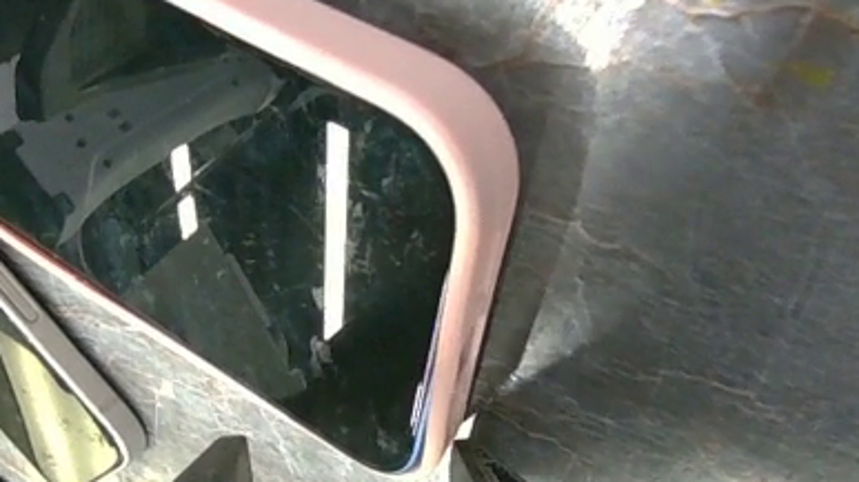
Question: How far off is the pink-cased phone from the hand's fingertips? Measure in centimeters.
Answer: That's about 7.1cm.

